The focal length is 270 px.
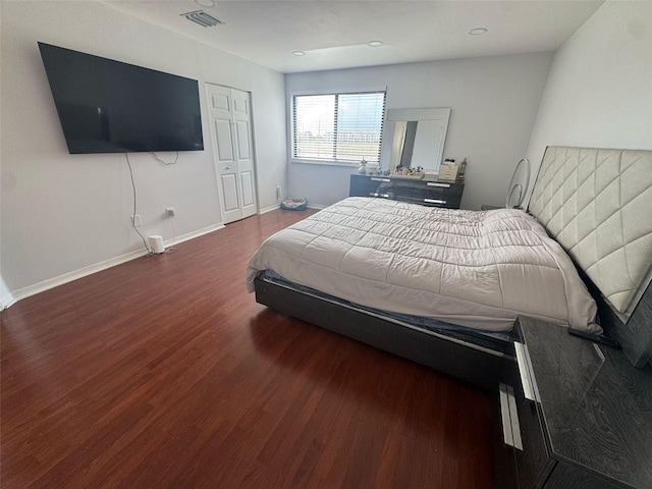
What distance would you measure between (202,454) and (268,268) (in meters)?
1.13

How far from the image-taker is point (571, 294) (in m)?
1.28

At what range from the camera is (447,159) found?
13.1 ft

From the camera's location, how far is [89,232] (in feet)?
8.73

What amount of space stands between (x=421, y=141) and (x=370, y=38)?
1.68 m

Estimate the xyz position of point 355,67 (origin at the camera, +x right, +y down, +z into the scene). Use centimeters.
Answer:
(46, -279, 419)

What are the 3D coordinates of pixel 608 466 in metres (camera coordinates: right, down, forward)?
(0.72, 0.56, 0.67)

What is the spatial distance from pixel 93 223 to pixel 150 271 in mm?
713

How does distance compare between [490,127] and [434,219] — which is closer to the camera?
[434,219]

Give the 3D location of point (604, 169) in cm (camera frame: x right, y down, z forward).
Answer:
(152, -41, 145)

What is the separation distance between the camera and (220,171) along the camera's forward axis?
13.1ft

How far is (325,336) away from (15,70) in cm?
311

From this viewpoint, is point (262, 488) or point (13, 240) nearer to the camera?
point (262, 488)

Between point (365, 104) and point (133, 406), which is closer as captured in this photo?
point (133, 406)

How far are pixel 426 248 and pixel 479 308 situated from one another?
586mm

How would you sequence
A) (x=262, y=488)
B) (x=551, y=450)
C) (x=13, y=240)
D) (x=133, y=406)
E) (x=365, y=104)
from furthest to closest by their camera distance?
(x=365, y=104)
(x=13, y=240)
(x=133, y=406)
(x=262, y=488)
(x=551, y=450)

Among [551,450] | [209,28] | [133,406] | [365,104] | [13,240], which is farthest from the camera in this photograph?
[365,104]

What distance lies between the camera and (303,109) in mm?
4957

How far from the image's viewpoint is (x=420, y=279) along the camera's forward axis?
153 cm

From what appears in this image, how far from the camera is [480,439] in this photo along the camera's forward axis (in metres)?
1.29

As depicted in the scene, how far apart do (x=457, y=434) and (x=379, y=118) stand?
4279mm

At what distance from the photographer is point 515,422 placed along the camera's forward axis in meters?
1.04

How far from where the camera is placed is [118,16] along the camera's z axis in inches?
98.6
